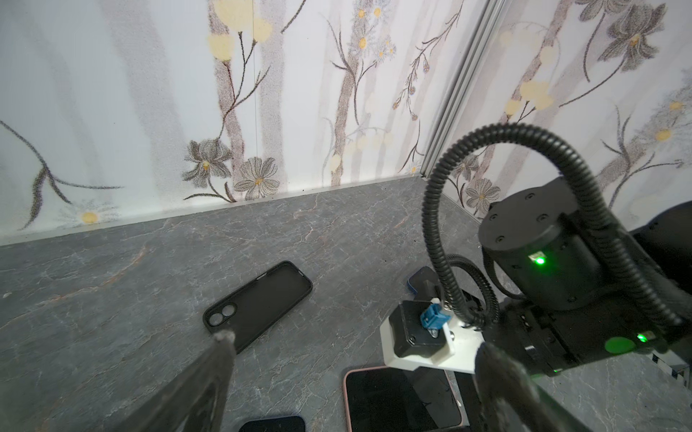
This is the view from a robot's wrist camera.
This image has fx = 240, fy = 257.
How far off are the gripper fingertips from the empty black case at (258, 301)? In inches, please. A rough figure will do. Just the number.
12
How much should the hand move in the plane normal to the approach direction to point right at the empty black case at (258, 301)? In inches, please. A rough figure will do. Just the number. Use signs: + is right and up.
[-6, -7]
